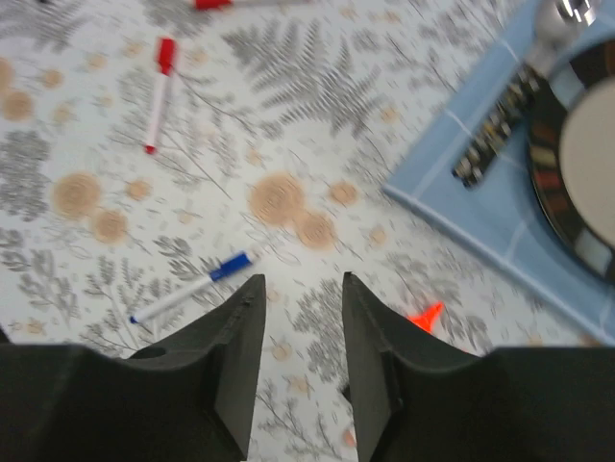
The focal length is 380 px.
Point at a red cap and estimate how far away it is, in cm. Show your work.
Pixel: (167, 43)
Edges: (163, 73), (168, 38)
Span in the image = sqrt((168 - 163)^2 + (73 - 38)^2) = 35 px
Physical span: about 3.2 cm
Depth = focal length * physical span / span in the image = 380 * 3.2 / 35 = 34.7 cm
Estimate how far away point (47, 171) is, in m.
0.323
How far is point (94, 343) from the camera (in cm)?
29.5
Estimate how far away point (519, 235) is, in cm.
29.3
